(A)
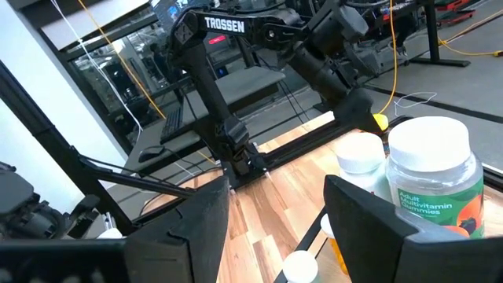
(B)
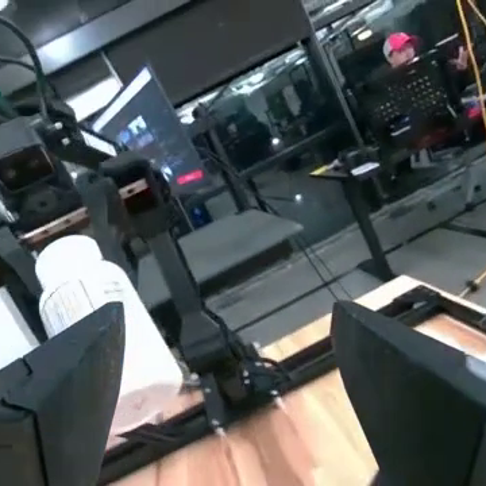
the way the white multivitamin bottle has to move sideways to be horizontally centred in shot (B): right.
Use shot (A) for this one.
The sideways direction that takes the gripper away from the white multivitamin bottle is left.
